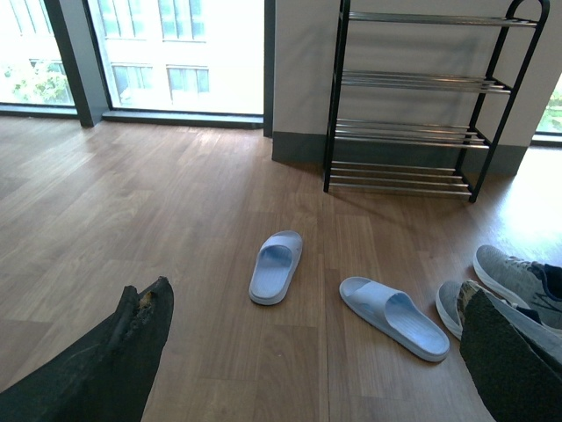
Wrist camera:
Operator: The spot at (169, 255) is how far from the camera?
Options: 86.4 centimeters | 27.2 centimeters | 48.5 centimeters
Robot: 86.4 centimeters
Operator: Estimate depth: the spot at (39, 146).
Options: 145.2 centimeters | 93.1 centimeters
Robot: 145.2 centimeters
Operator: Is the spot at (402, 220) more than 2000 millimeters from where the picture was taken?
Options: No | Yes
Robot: No
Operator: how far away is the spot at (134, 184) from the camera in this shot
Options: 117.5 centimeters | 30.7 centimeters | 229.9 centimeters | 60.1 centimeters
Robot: 117.5 centimeters
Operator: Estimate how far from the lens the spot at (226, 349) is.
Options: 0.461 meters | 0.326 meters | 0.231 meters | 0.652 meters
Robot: 0.652 meters
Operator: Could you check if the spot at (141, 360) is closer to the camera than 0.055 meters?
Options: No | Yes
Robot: No
